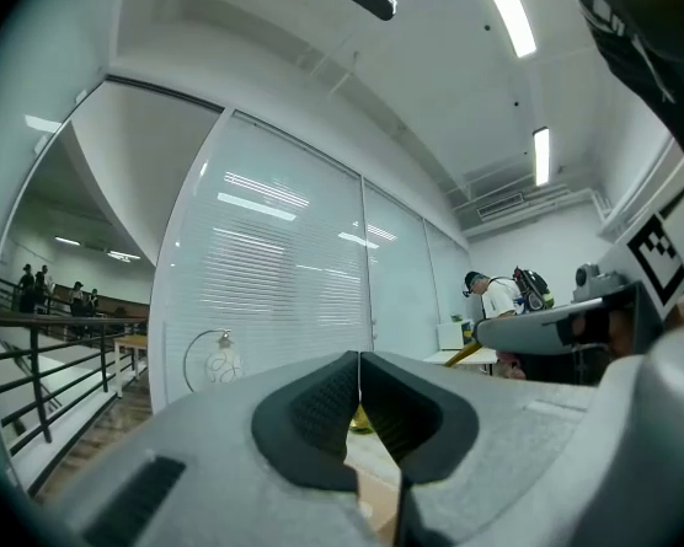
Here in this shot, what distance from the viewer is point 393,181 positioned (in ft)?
5.644

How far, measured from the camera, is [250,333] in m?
0.733

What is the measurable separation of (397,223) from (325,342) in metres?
1.220

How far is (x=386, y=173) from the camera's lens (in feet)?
5.505

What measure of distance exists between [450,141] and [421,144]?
40.4 centimetres

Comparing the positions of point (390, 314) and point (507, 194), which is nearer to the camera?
point (390, 314)

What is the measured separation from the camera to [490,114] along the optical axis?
4.312 feet

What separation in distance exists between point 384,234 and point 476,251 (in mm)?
2870

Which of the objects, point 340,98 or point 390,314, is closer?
point 390,314

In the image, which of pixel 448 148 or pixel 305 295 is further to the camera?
pixel 448 148

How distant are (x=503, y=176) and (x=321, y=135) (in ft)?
9.753

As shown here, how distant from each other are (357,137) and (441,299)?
6.158 ft

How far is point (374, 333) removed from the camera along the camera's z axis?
3.781 ft

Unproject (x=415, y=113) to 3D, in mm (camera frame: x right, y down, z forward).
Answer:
(758, -1730, 1510)

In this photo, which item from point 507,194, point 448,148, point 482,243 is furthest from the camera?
point 482,243

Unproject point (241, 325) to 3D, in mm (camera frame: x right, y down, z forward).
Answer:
(-415, 214, 717)

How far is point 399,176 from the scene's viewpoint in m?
1.841

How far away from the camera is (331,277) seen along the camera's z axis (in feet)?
3.433

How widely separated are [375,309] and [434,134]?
215.3cm

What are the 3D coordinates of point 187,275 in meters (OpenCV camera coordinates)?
(-0.598, 0.015, 0.618)

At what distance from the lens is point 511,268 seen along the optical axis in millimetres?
2595

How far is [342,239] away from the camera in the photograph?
3.789 feet

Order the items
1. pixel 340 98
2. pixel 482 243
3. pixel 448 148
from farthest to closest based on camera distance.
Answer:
pixel 482 243 > pixel 448 148 > pixel 340 98
